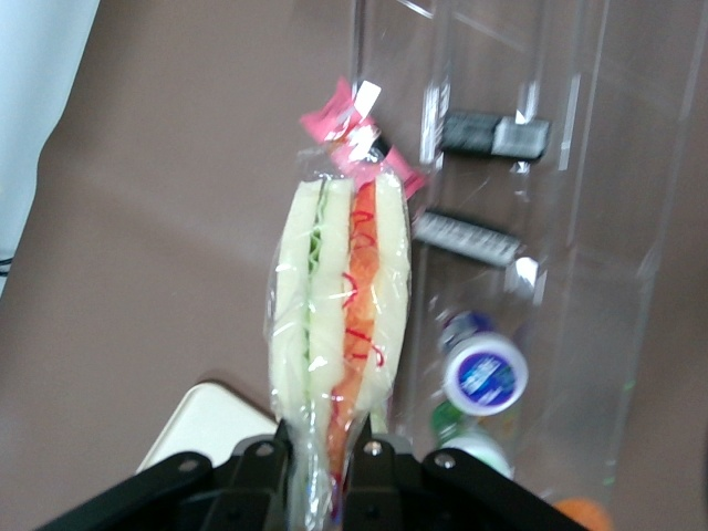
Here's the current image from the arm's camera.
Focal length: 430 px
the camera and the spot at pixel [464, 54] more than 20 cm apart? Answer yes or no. yes
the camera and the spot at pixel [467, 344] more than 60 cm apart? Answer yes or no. no
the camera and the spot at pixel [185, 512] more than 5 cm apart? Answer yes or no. yes
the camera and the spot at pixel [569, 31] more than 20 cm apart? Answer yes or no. yes
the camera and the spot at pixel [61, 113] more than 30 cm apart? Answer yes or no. yes
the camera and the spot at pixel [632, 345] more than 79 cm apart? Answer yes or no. no
